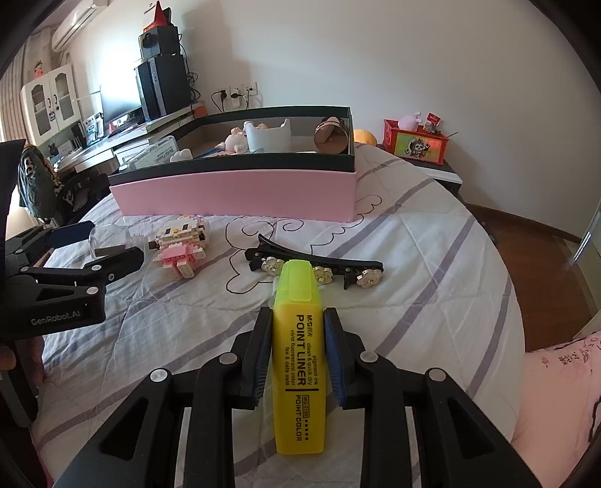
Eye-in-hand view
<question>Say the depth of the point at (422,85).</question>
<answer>0.864 metres</answer>
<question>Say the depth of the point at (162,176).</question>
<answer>0.188 metres</answer>
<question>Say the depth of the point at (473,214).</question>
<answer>1.316 metres</answer>
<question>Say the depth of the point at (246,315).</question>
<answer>0.133 metres</answer>
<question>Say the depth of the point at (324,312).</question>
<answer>0.111 metres</answer>
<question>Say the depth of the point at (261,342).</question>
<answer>0.088 metres</answer>
